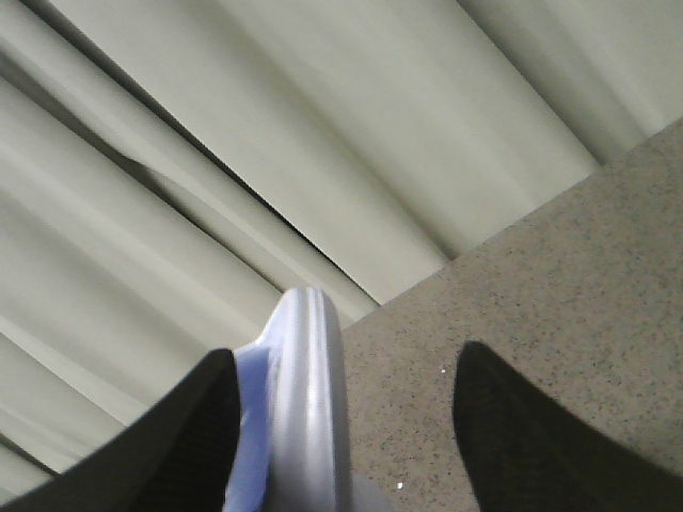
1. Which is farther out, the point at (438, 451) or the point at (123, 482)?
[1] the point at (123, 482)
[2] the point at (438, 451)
2
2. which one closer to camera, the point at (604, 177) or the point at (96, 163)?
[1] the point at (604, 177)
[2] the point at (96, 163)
1
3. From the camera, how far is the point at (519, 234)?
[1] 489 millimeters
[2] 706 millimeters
1
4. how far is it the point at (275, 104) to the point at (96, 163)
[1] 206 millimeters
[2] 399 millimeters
1
